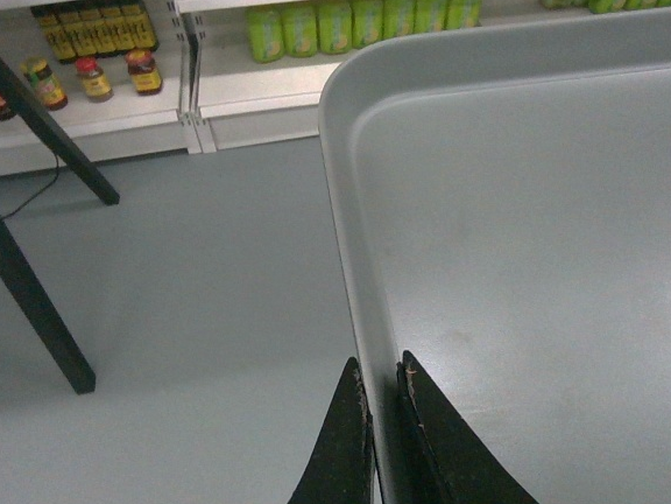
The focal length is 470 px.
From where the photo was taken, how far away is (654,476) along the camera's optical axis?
9.2 centimetres

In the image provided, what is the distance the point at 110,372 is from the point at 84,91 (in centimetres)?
87.3

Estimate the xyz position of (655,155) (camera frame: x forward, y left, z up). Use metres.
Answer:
(0.138, -0.094, 0.028)

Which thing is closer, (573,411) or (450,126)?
(573,411)

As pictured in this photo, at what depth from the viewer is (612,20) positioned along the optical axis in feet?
0.456

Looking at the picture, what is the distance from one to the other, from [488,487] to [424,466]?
1.3cm

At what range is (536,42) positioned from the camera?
141 millimetres

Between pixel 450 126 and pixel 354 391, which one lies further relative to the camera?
pixel 450 126

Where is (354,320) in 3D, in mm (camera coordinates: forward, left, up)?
(96, -4, -14)

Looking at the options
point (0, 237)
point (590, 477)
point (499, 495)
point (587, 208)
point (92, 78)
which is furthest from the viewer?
point (92, 78)

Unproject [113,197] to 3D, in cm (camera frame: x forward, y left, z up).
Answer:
(133.6, 63.1, 15.4)

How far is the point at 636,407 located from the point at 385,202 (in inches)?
3.01

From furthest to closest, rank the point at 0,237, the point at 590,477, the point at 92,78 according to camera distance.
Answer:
the point at 92,78 > the point at 0,237 > the point at 590,477

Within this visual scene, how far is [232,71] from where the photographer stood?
1.448 m

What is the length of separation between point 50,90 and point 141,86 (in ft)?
0.792

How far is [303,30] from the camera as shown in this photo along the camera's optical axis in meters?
1.417

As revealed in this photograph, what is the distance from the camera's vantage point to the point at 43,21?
1.422 m

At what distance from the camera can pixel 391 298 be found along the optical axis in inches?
4.53

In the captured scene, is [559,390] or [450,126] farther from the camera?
[450,126]

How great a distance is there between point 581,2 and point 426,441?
195.0 centimetres

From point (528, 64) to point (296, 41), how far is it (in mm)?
1427

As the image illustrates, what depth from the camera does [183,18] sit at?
1.540 m

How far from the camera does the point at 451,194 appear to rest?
13.0cm
